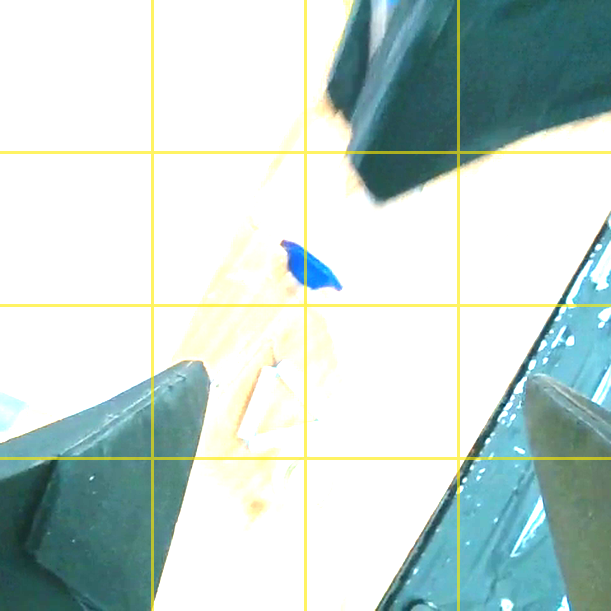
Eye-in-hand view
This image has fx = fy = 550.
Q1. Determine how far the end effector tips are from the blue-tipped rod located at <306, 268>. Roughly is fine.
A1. 260 millimeters

